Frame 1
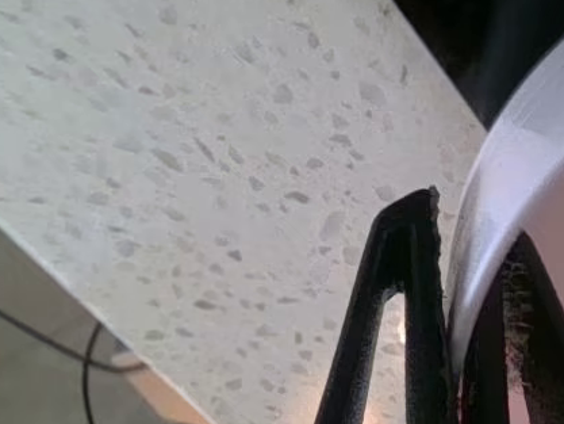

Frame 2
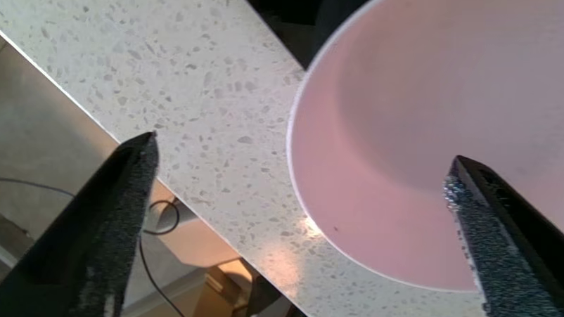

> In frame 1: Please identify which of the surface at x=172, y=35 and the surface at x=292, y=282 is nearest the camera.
surface at x=172, y=35
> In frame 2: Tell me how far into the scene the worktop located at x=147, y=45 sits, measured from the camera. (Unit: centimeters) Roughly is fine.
20
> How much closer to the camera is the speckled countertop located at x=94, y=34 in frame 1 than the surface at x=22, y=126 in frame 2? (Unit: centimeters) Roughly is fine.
112
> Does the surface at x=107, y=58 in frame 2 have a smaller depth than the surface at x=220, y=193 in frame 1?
No
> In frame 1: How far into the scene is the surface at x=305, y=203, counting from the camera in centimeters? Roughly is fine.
17
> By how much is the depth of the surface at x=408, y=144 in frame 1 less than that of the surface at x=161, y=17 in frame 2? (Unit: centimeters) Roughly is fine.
3
